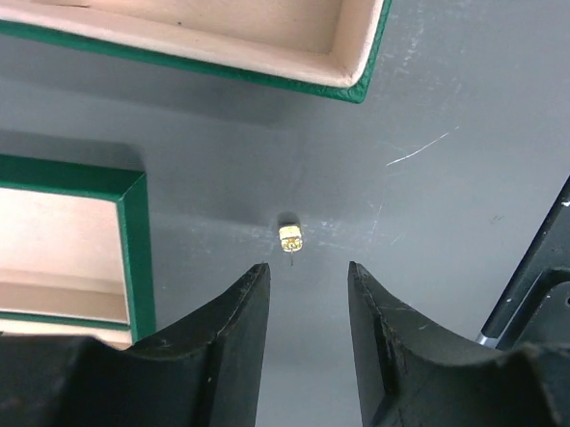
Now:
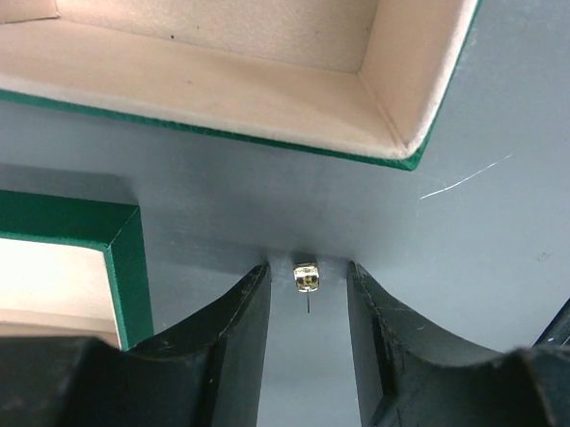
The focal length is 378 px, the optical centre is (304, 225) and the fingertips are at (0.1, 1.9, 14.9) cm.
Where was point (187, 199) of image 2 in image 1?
[187, 165]
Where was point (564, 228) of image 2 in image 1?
[511, 193]
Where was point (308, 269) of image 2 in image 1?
[291, 229]
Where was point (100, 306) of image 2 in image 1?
[109, 268]
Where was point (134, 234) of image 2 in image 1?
[141, 196]
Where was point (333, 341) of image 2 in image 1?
[320, 312]
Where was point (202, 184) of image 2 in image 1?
[200, 152]
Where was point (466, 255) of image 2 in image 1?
[429, 219]
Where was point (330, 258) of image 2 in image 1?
[311, 221]
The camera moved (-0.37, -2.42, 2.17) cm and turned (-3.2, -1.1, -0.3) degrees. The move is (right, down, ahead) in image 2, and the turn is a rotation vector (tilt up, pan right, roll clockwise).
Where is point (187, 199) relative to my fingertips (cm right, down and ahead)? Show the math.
Match in image 1: (187, 165)
Lens distortion: small
Corrected for the turn = (187, 165) rotated by (3.2, 1.1, 0.3) degrees = (194, 143)
Disparity in y = 143 - 199 = -56 px
Pixels from centre = 143 - 225 = -82 px
Depth = (focal length × move down - pixels from centre × move ahead) / disparity = (378 × (-2.42) - (-82) × 2.17) / (-56) = (-914.76 - (-177.94)) / (-56) = -736.82 / (-56) = 13.2 cm
Right of the camera = (x - centre x) × depth / focal length = (187 - 304) × 13.2 / 378 = -4.1 cm
Down from the camera = (y - centre y) × depth / focal length = (199 - 225) × 13.2 / 378 = -0.9 cm
From the fingertips = (right, down, depth) - fingertips = (-4.1, -0.9, 13.2) - (0.1, 1.9, 14.9) = (-4.2, -2.8, -1.7) cm
Between the fingers? no
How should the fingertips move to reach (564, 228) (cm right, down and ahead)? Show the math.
Match in image 1: (511, 193)
Lens distortion: small
Corrected for the turn = (511, 193) rotated by (3.2, 1.1, 0.3) degrees = (522, 172)
Disparity in y = 172 - 228 = -56 px
Pixels from centre = 172 - 225 = -53 px
Depth = (focal length × move down - pixels from centre × move ahead) / disparity = (378 × (-2.42) - (-53) × 2.17) / (-56) = (-914.76 - (-115.01)) / (-56) = -799.75 / (-56) = 14.3 cm
Right of the camera ≈ 10.0 cm
Down from the camera ≈ 0.1 cm
From the fingertips = (right, down, depth) - fingertips = (10.0, 0.1, 14.3) - (0.1, 1.9, 14.9) = (9.9, -1.8, -0.6) cm
Between the fingers? no
